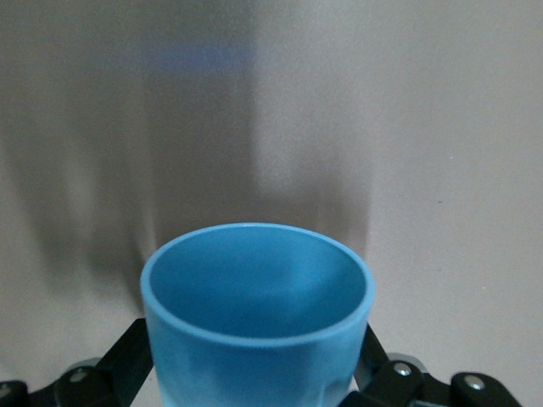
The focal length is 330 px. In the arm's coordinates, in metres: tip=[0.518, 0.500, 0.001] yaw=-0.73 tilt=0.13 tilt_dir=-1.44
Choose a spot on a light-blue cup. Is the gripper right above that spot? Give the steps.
Light-blue cup: pixel (254, 322)
Where the gripper would land: (251, 324)
Gap right in the picture ≈ 0.001 m
Gap up in the picture ≈ 0.003 m
Picture right, in the arm's axes = (cos(yaw), sin(yaw)) = (cos(-0.73), sin(-0.73)) = (0.745, -0.667)
Picture up, in the arm's axes = (-sin(yaw), cos(yaw)) = (0.667, 0.745)
Move = gap right × picture right + gap up × picture up = 0.001 × (0.745, -0.667) + 0.003 × (0.667, 0.745) = (0.003, 0.002) m
Target = tip + move = (0.518, 0.500) + (0.003, 0.002) = (0.521, 0.502) m
Distance to move = √(0.003² + 0.002²) = 0.004 m
Lined up (within 0.02 m)? 0.004 < 0.02, so yes
